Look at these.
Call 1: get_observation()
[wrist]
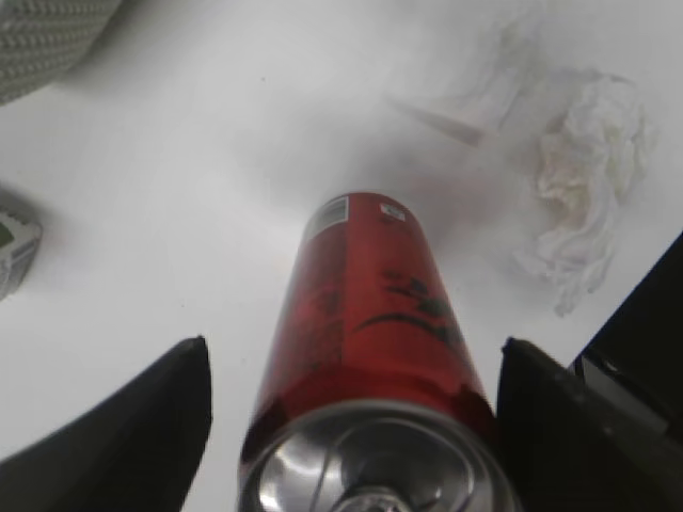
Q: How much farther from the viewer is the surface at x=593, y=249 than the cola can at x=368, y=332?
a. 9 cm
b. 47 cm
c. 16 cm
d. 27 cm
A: a. 9 cm
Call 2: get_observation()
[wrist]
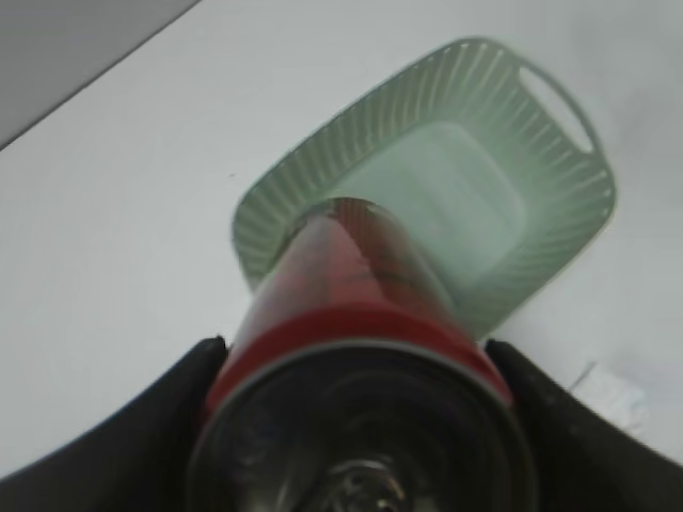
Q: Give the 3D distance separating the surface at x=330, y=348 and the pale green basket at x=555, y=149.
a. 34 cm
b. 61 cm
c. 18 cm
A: a. 34 cm
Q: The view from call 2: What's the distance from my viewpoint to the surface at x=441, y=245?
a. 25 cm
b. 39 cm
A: b. 39 cm
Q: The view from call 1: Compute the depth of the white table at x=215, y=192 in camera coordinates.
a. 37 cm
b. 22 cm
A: b. 22 cm
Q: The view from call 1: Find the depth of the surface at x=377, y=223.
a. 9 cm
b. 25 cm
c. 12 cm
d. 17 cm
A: d. 17 cm
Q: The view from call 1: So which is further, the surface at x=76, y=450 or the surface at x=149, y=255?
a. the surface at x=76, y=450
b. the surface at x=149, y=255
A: b. the surface at x=149, y=255
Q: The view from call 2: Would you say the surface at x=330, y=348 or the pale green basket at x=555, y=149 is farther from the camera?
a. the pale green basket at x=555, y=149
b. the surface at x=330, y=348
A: a. the pale green basket at x=555, y=149
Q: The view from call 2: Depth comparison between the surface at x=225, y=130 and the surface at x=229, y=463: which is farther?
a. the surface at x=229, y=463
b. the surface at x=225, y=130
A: b. the surface at x=225, y=130
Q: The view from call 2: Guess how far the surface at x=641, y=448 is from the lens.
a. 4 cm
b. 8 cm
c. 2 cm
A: b. 8 cm
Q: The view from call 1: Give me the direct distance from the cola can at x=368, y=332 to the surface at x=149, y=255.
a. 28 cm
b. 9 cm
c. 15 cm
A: c. 15 cm
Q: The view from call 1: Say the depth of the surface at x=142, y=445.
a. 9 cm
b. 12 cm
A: a. 9 cm
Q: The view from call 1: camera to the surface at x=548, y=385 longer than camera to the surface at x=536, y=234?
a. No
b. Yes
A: a. No
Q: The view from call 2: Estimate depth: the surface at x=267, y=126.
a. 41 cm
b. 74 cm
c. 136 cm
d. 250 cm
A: a. 41 cm
